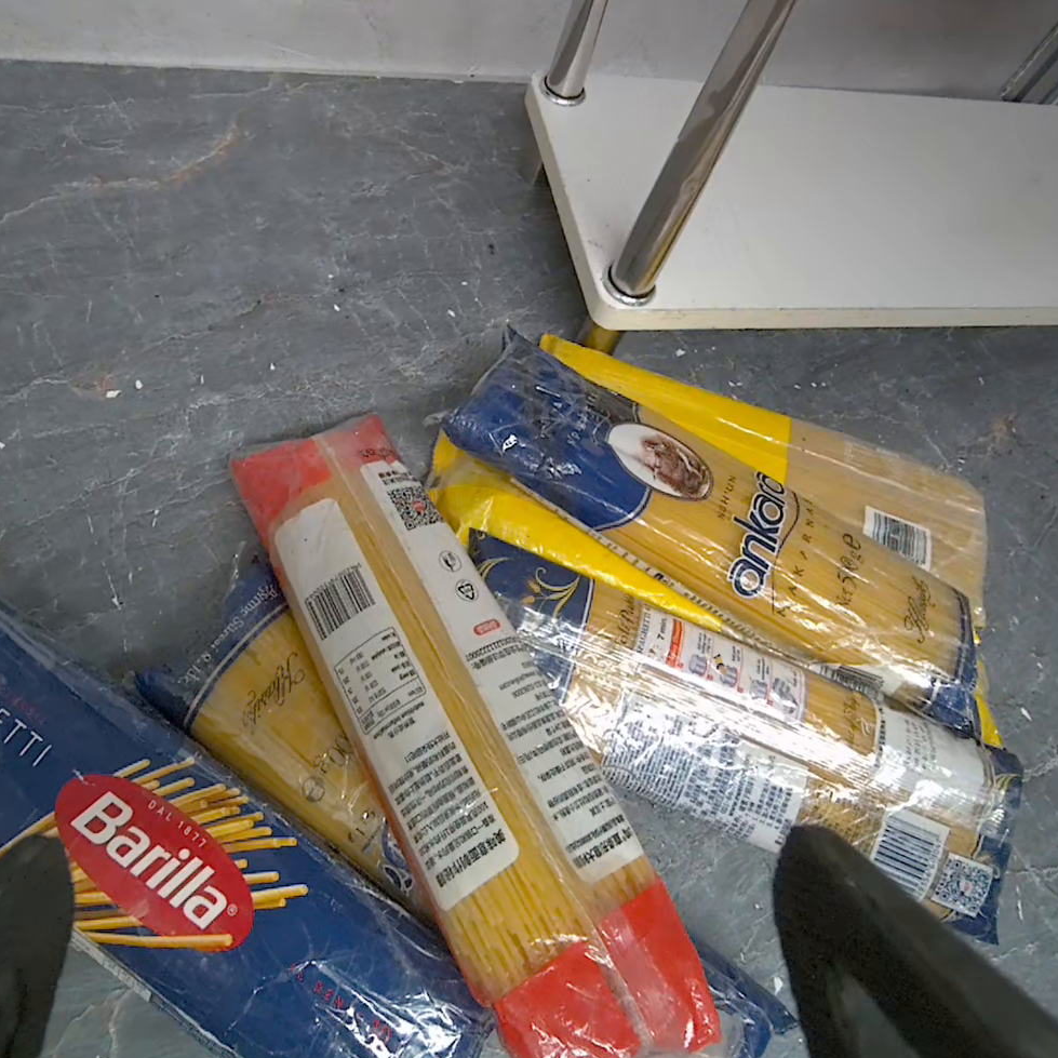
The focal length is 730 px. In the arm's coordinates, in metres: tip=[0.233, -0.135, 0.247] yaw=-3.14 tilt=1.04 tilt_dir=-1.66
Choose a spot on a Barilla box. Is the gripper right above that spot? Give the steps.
Barilla box: at (224, 913)
Spot straight below the gripper: (338, 938)
Error right in the picture ≈ -0.040 m
Error up in the picture ≈ 0.007 m
Picture right, in the arm's axes = (cos(yaw), sin(yaw)) = (cos(-3.14), sin(-3.14)) = (-1.000, -0.002)
Picture up, in the arm's axes = (-sin(yaw), cos(yaw)) = (0.002, -1.000)
Move = error right × picture right + error up × picture up = -0.040 × (-1.000, -0.002) + 0.007 × (0.002, -1.000) = (0.040, -0.007) m
Goal = tip + move = (0.233, -0.135) + (0.040, -0.007) = (0.273, -0.142) m
Length of the move = √(0.040² + (-0.007)²) = 0.041 m
Lined up (within 0.02 m)? 0.041 ≥ 0.02, so no
